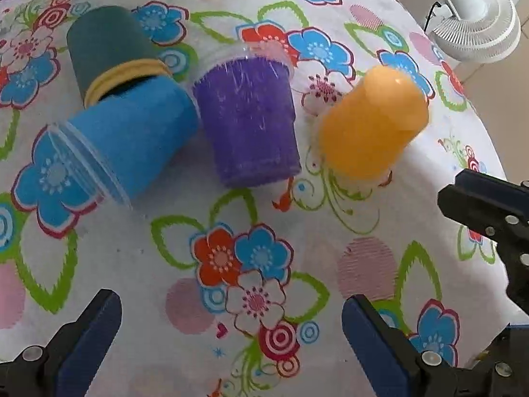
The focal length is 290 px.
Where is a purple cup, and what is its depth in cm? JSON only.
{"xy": [241, 90], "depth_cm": 16.1}
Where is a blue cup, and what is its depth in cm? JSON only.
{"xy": [119, 144], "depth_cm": 14.6}
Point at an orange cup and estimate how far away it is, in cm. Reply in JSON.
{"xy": [364, 135], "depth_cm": 17.2}
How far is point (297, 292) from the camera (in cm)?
19.7
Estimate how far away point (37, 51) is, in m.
0.230
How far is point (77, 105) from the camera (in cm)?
21.7
